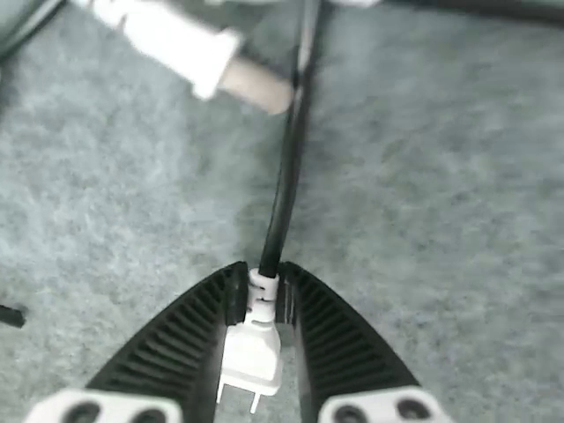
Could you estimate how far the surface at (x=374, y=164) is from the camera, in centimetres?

12.2 centimeters.

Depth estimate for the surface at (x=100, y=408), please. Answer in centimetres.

7.1 centimeters.

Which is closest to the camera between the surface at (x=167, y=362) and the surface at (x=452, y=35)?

The surface at (x=167, y=362).

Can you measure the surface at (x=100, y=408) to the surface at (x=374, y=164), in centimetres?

9.3 centimeters.

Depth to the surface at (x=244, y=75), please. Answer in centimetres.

10.1 centimeters.

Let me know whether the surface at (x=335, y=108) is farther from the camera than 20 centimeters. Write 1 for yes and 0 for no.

0

